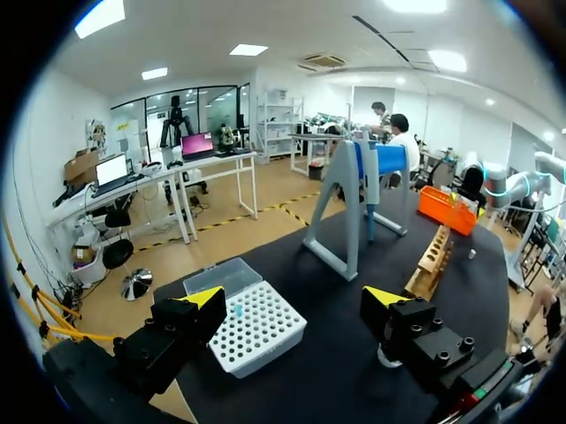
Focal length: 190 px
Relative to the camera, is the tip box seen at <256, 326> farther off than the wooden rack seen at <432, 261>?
no
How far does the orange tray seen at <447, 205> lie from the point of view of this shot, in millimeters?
551 mm from the camera.
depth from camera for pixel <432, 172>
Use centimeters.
Close to 203.6 cm.
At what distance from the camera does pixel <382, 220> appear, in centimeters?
Its depth is about 57.9 cm.
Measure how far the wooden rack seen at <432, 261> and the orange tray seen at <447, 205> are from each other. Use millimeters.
423 mm
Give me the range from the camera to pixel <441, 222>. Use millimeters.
Close to 600 mm.
